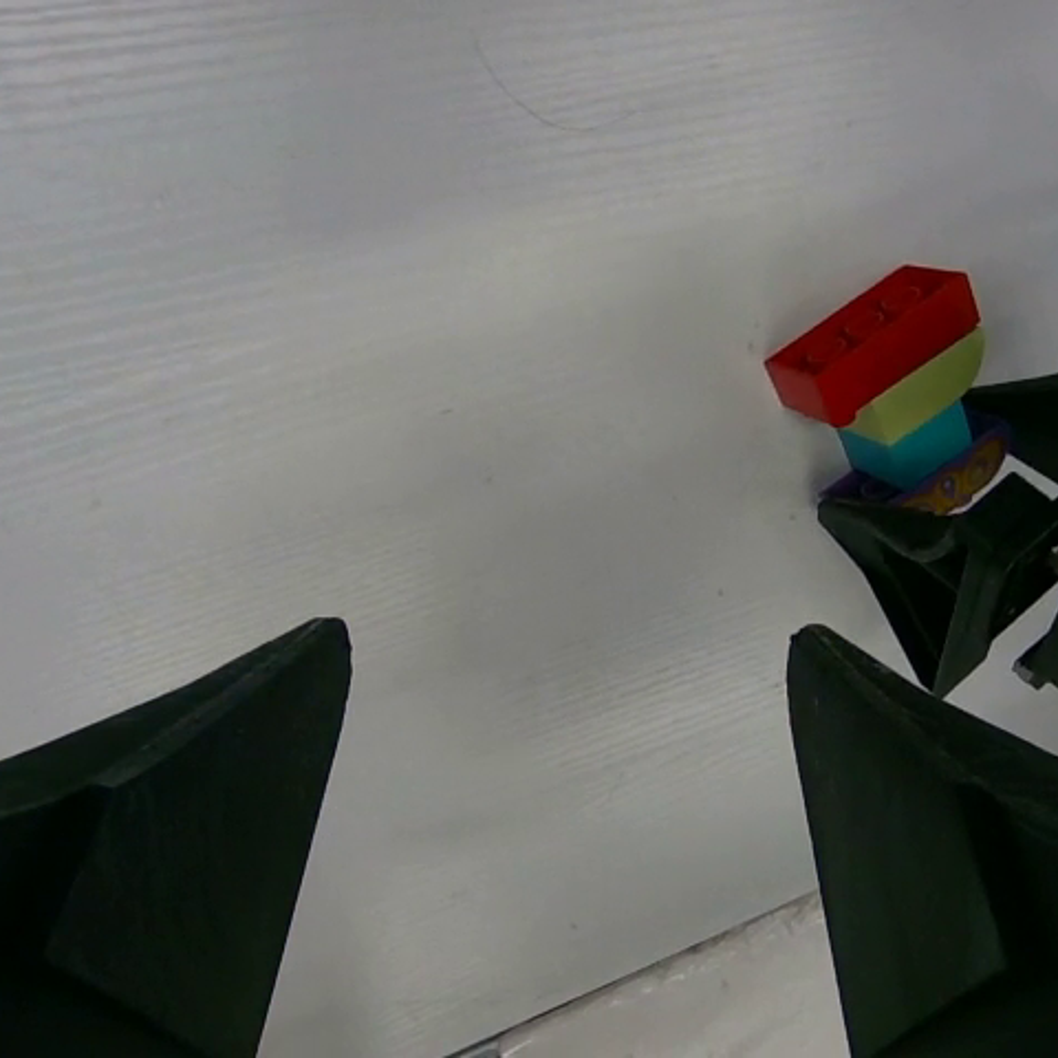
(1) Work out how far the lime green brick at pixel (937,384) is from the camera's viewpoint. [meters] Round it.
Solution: Somewhere near 0.29 meters.
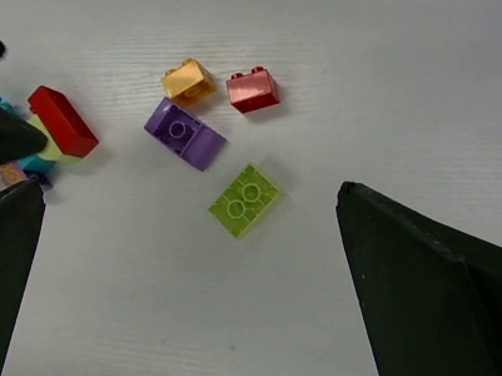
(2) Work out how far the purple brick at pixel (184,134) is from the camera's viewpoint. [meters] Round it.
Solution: Somewhere near 0.38 meters.
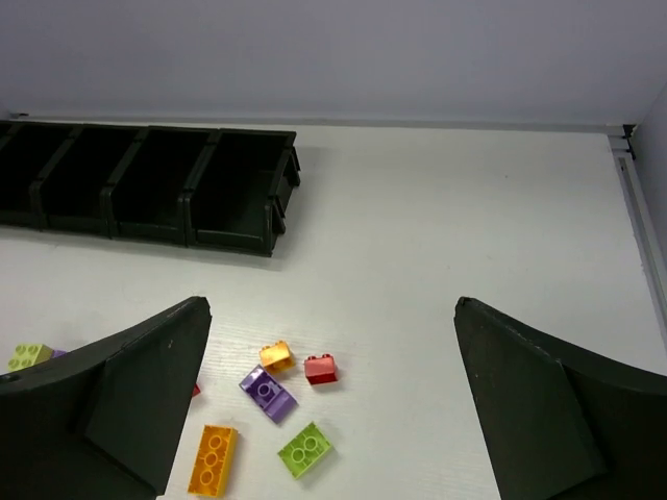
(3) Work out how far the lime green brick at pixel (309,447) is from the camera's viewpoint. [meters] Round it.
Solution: Somewhere near 0.41 meters.
